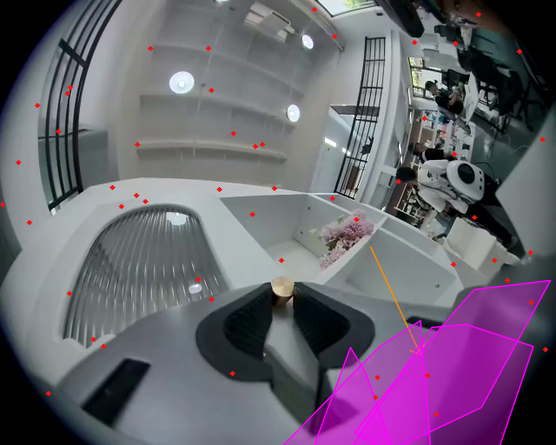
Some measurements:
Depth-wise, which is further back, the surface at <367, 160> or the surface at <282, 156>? surface at <282, 156>
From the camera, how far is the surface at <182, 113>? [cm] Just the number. 248
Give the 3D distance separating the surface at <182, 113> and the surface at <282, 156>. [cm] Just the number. 387
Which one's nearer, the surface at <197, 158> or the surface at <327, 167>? surface at <197, 158>
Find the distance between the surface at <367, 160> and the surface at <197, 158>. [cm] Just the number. 523
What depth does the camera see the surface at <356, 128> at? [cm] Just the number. 369
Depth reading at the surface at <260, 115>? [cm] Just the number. 376
